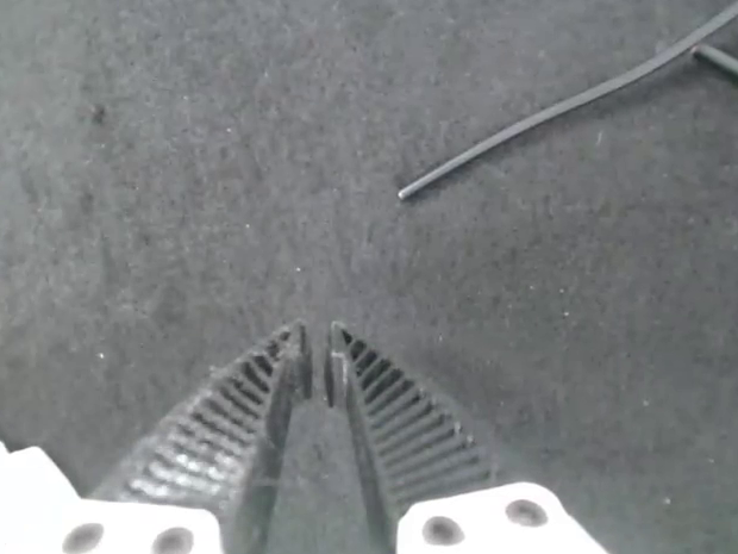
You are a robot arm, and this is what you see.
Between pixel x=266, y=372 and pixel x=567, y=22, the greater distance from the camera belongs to pixel x=567, y=22.
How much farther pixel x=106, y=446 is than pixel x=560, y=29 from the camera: 0.030 meters.
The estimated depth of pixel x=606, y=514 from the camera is 0.133 meters.
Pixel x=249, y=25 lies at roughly 0.149 meters from the camera.
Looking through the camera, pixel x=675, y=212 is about 0.128 meters away.
